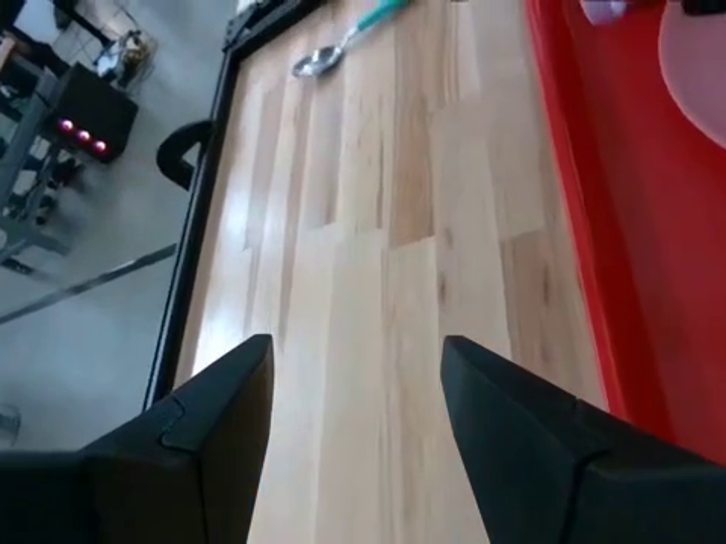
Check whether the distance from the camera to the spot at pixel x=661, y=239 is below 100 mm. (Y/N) N.
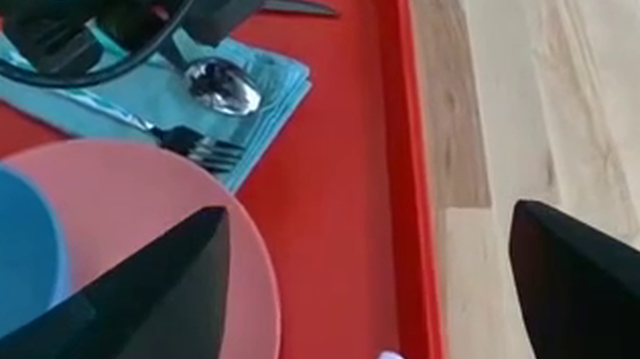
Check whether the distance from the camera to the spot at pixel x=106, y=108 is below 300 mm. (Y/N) N.
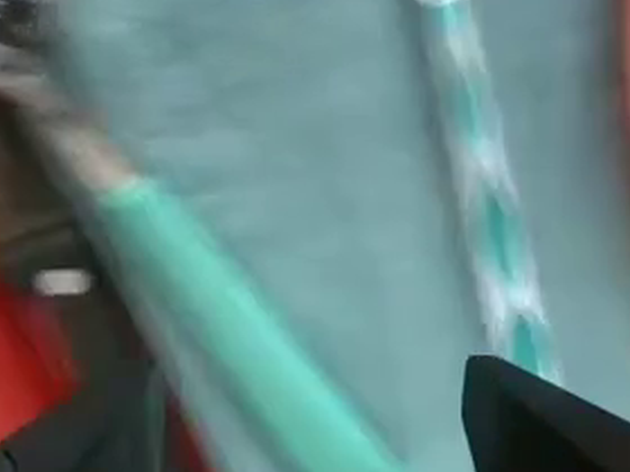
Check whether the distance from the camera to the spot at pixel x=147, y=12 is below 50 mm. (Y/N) N.
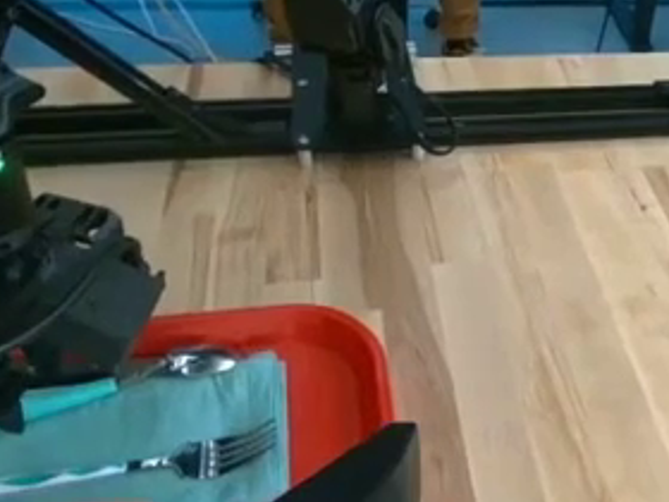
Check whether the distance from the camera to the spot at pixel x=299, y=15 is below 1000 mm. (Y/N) Y.
